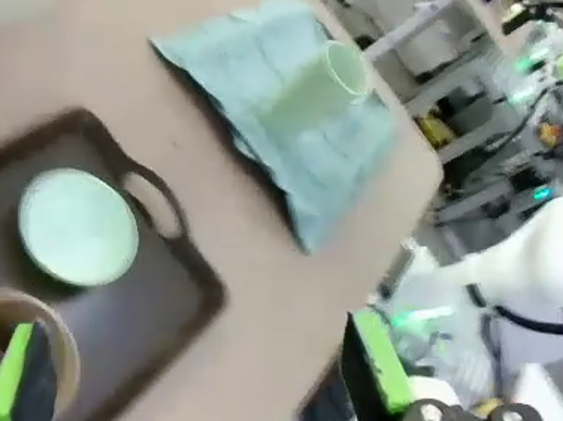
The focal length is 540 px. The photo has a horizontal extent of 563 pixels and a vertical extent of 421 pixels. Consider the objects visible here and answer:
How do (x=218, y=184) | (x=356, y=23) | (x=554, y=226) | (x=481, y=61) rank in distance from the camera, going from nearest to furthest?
(x=218, y=184), (x=554, y=226), (x=481, y=61), (x=356, y=23)

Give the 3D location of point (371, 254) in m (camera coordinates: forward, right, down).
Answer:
(0.864, 0.145, 0.071)

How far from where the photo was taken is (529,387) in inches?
47.28

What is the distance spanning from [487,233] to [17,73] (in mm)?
3002

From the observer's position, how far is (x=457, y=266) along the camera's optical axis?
1042 mm

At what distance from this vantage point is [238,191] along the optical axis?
0.730 m

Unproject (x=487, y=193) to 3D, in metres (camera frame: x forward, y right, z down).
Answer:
(2.489, 0.995, -0.073)

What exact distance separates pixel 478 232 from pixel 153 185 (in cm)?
274.2

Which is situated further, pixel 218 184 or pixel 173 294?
pixel 218 184

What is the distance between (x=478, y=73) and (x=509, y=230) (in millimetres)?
1369

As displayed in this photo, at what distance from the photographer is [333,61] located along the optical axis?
75.6 cm

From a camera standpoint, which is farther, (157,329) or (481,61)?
(481,61)

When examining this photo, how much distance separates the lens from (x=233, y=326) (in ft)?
2.102

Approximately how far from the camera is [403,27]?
7.511 ft

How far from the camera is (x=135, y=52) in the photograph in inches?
27.65

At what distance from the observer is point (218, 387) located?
59.4 centimetres

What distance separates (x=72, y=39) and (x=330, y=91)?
0.348 meters

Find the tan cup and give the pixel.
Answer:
(3, 336)
